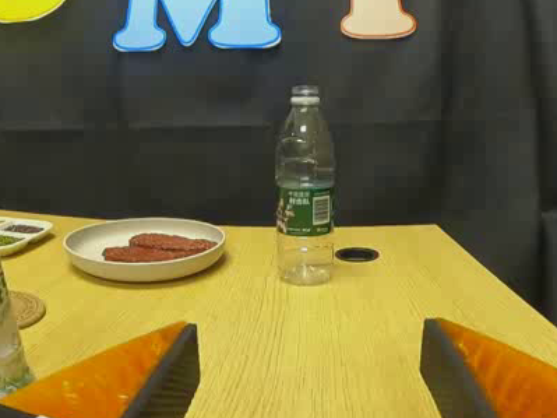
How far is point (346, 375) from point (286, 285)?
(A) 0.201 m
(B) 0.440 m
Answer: (A)
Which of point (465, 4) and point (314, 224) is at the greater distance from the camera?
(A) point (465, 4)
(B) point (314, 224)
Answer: (A)
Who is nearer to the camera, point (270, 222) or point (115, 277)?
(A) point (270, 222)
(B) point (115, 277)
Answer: (B)
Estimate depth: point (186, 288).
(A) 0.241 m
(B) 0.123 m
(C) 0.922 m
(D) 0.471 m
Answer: (D)
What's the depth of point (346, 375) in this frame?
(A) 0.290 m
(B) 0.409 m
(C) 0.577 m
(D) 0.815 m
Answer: (A)
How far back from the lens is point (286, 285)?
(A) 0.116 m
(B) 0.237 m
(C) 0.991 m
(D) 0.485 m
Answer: (D)
